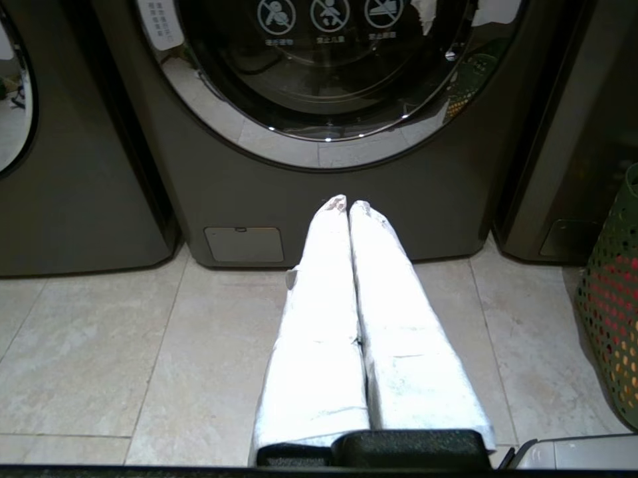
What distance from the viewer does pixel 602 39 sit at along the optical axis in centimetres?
63.9

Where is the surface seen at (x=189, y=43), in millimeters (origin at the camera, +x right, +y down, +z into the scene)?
(-188, -283, 623)

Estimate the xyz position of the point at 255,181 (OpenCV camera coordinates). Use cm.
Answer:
(-12.1, -10.7, 81.1)

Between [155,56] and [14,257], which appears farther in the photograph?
[14,257]

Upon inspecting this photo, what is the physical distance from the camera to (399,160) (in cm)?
78.3

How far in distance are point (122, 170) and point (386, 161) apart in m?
0.500

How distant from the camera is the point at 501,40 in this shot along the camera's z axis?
64.0cm

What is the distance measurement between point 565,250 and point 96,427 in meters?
0.999

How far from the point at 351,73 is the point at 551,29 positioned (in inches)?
11.79

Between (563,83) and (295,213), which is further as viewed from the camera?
(295,213)

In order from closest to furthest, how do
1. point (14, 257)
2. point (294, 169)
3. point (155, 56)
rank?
1. point (155, 56)
2. point (294, 169)
3. point (14, 257)

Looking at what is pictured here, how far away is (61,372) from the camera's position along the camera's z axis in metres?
0.856

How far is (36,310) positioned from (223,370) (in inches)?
19.00

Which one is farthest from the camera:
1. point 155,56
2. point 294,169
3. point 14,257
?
point 14,257

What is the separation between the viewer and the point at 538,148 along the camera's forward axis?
31.39 inches

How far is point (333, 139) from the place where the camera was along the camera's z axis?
2.421ft

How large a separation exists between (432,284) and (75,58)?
0.792 meters

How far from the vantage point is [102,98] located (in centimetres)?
72.0

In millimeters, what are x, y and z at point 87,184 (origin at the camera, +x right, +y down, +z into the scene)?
(-452, -105, 830)

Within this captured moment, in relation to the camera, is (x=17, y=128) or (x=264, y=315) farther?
(x=264, y=315)

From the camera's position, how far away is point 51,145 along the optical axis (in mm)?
759

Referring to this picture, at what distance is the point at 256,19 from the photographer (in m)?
0.611

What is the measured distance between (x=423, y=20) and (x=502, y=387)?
0.633 metres
